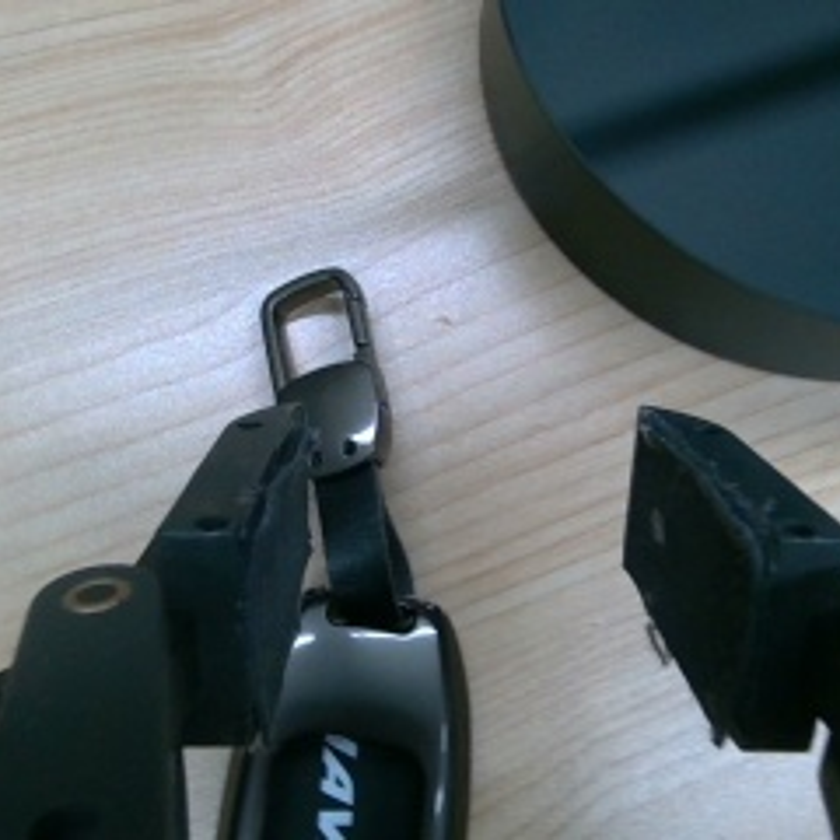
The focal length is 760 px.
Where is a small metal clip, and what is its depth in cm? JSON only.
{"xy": [341, 390], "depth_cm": 14.1}
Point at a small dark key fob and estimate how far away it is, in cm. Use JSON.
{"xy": [355, 775], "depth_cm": 12.8}
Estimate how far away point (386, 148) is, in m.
0.17
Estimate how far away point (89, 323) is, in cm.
15.7
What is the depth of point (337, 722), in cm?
13.0
